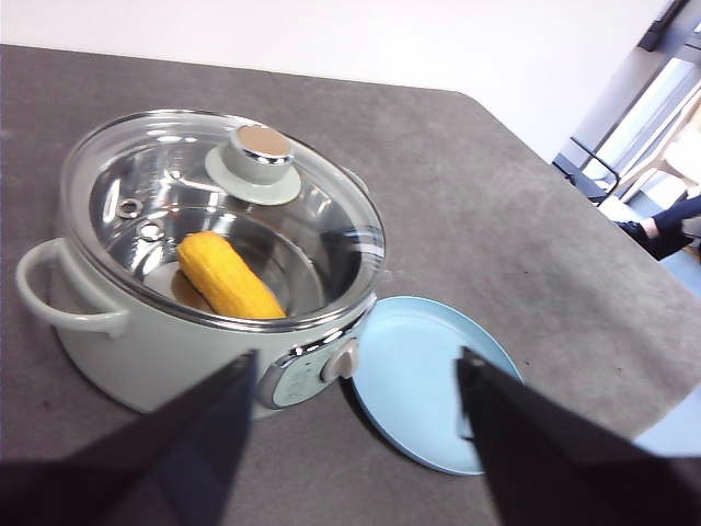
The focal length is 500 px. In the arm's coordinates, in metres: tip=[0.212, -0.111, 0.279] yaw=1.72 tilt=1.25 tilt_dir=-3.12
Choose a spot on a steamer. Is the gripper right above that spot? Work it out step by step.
Steamer: pixel (165, 318)
Where the gripper would land: below the picture
Gap right in the picture ≈ -0.069 m
Gap up in the picture ≈ 0.120 m
Picture right, in the arm's axes = (cos(yaw), sin(yaw)) = (cos(1.72), sin(1.72)) = (-0.149, 0.989)
Picture up, in the arm's axes = (-sin(yaw), cos(yaw)) = (-0.989, -0.149)
Move = gap right · picture right + gap up · picture up = -0.069 · (-0.149, 0.989) + 0.120 · (-0.989, -0.149) = (-0.108, -0.086) m
New position = tip + move = (0.212, -0.111) + (-0.108, -0.086) = (0.104, -0.197) m
Length of the move = √((-0.108)² + (-0.086)²) = 0.138 m
Lined up (within 0.02 m)? 0.138 ≥ 0.02, so no
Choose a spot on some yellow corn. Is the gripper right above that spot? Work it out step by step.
Yellow corn: pixel (228, 277)
Where the gripper would land: below the picture
Gap right in the picture ≈ -0.042 m
Gap up in the picture ≈ 0.210 m
Picture right, in the arm's axes = (cos(yaw), sin(yaw)) = (cos(1.72), sin(1.72)) = (-0.149, 0.989)
Picture up, in the arm's axes = (-sin(yaw), cos(yaw)) = (-0.989, -0.149)
Move = gap right · picture right + gap up · picture up = -0.042 · (-0.149, 0.989) + 0.210 · (-0.989, -0.149) = (-0.201, -0.073) m
New position = tip + move = (0.212, -0.111) + (-0.201, -0.073) = (0.011, -0.184) m
Length of the move = √((-0.201)² + (-0.073)²) = 0.214 m
Lined up (within 0.02 m)? 0.214 ≥ 0.02, so no
